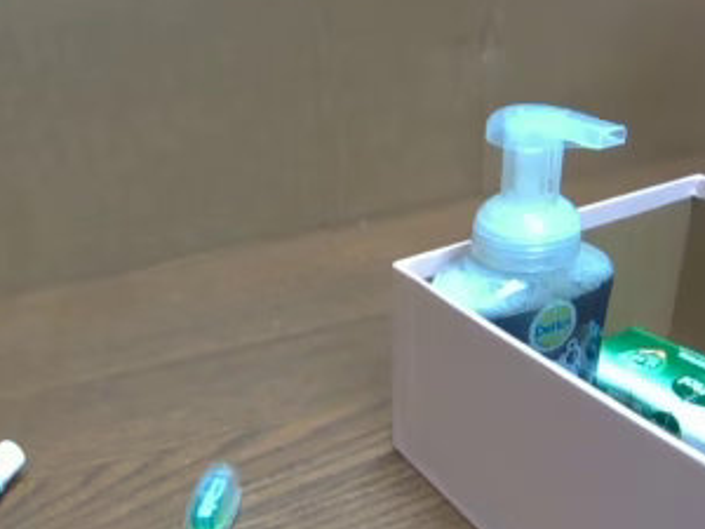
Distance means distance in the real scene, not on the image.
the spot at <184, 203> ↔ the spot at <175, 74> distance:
100 mm
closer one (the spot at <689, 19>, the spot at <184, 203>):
The spot at <184, 203>
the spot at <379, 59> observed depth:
615 mm
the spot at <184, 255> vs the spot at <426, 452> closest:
The spot at <426, 452>
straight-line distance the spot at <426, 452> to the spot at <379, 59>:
354 mm
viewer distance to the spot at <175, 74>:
556 mm
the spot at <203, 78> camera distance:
566 mm
